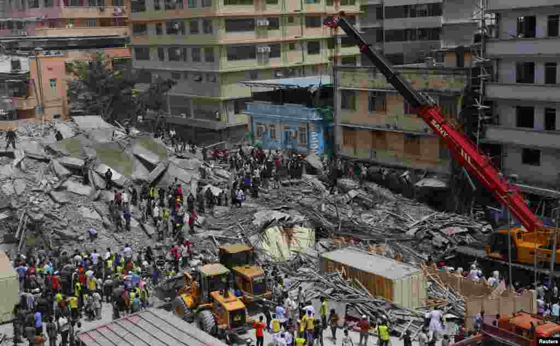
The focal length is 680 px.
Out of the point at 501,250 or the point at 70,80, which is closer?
the point at 501,250

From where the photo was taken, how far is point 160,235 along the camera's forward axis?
1388 inches

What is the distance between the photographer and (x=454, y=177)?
40.0 m

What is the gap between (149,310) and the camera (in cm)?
2389

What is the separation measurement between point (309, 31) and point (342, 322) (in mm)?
42951

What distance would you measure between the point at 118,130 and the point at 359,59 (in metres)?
32.5

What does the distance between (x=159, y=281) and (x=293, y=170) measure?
15346 mm

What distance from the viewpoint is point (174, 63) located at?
64188 mm

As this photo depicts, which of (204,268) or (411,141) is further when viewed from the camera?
(411,141)

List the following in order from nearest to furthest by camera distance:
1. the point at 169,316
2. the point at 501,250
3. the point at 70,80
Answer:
the point at 169,316 → the point at 501,250 → the point at 70,80

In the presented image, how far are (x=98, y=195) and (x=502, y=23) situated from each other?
24.3 meters

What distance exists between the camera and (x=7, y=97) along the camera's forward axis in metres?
62.0

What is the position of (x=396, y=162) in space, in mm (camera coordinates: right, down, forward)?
(7507, -703, 43844)

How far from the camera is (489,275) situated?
30344 millimetres

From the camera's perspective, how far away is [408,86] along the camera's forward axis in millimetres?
34562

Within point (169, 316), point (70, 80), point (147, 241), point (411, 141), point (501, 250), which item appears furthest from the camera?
point (70, 80)

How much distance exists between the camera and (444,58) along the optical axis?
4125cm

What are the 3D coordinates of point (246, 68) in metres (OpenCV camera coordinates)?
(-2.96, -9.24, 60.00)

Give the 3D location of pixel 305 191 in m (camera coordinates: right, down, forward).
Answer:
(1.57, 1.09, 41.19)

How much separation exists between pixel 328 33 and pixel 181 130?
56.0 ft

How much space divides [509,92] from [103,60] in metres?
43.2

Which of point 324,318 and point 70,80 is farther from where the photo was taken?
point 70,80

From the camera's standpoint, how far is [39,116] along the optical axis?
2470 inches
